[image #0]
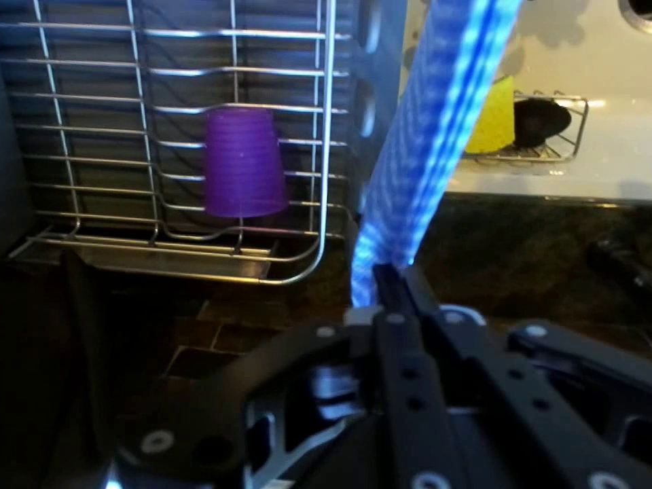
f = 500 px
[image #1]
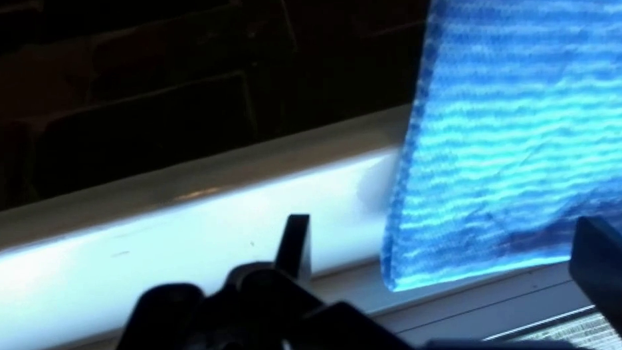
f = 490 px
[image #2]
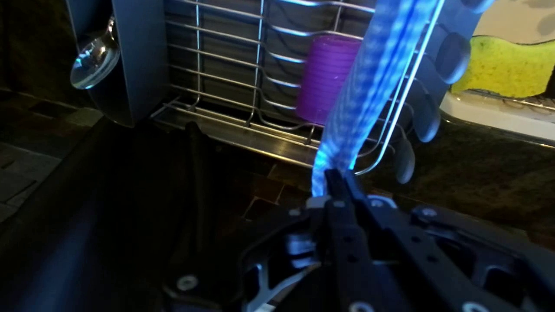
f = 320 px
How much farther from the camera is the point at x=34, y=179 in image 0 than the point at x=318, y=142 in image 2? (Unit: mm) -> 65 mm
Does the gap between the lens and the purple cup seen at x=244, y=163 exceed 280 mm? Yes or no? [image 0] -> Yes
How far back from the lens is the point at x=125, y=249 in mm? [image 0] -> 489 mm
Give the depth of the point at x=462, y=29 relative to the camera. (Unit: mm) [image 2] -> 342 mm
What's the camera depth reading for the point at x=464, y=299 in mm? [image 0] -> 579 mm
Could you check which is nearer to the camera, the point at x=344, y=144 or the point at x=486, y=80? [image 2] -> The point at x=344, y=144
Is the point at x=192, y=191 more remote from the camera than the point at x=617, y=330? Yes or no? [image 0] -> No
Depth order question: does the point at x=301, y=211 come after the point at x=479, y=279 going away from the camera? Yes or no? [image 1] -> No
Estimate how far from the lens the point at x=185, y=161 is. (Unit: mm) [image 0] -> 485 mm
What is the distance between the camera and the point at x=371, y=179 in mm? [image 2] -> 516 mm
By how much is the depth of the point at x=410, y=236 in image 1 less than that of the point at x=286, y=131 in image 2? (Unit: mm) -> 263 mm
